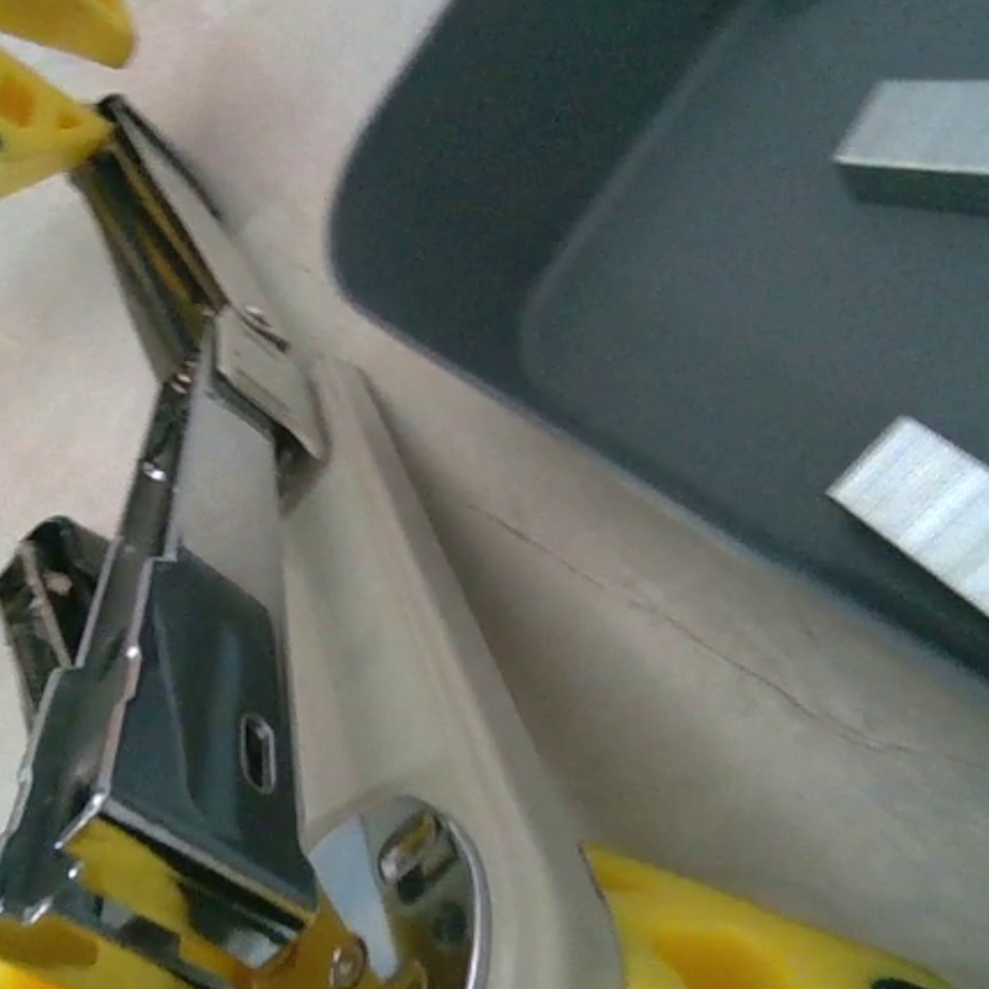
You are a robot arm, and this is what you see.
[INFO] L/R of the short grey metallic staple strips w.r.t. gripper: right
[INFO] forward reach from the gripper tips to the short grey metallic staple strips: 0.6 inches
